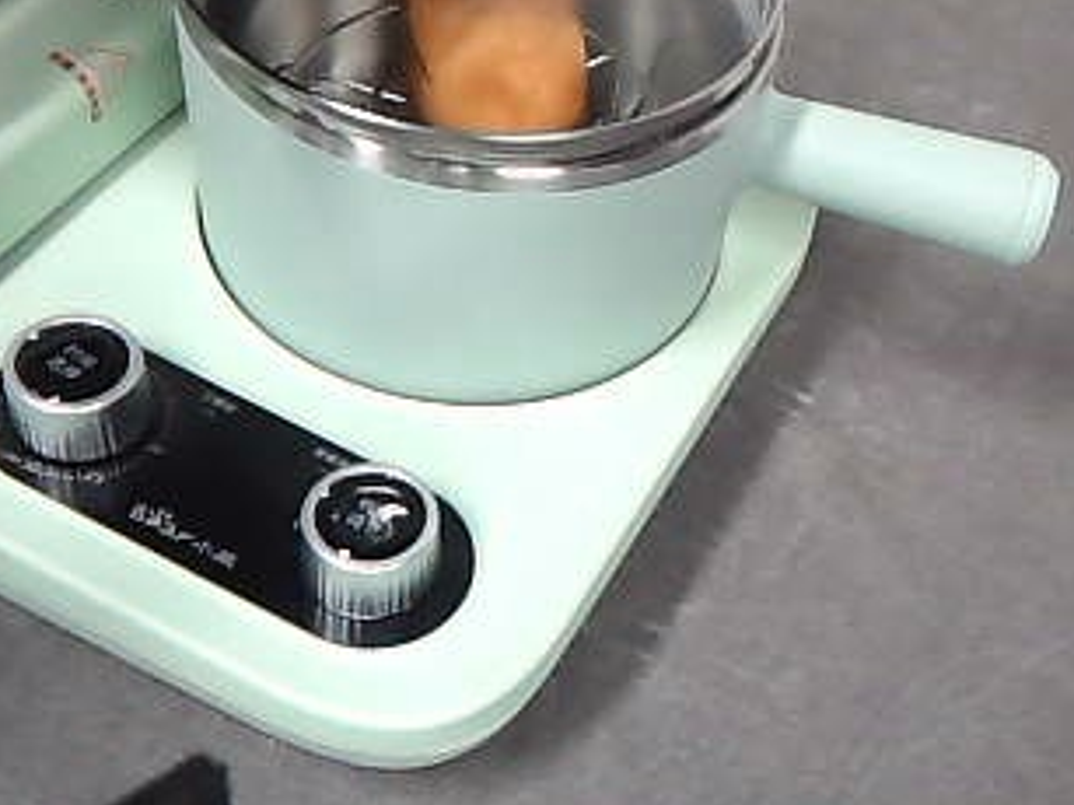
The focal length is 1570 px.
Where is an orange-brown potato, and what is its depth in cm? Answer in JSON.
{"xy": [495, 12], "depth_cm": 40.0}
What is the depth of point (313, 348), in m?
0.422
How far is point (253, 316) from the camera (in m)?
0.434
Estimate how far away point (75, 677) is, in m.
0.417
